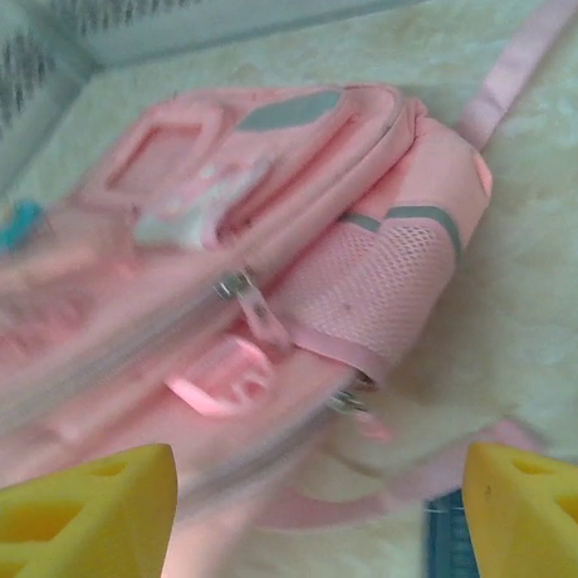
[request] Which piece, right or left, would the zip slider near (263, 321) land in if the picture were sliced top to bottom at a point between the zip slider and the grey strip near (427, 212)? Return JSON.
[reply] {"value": "left"}
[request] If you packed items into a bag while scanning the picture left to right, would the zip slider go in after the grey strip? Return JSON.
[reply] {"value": "no"}
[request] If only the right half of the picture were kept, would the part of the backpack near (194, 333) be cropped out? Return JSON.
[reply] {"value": "yes"}
